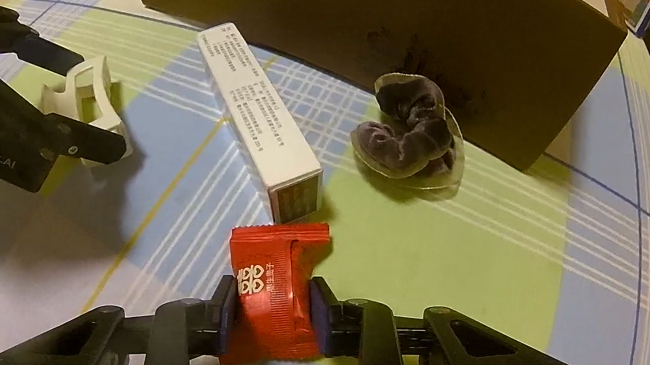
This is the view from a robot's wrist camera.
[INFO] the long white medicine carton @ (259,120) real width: 2.8 cm
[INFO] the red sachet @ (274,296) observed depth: 13.3 cm
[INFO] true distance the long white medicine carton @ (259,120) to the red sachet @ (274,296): 8.4 cm
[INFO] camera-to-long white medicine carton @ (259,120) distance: 17.6 cm
